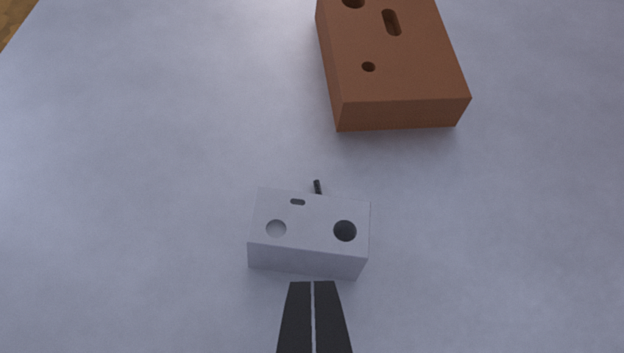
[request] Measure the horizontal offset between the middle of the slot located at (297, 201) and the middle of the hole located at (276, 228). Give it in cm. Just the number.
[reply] 2
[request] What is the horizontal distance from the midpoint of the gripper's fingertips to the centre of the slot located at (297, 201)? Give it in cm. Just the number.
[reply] 9
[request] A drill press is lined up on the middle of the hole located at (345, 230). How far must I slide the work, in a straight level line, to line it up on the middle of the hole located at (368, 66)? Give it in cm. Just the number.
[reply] 15
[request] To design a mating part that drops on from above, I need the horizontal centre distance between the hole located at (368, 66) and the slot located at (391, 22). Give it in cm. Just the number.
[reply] 6
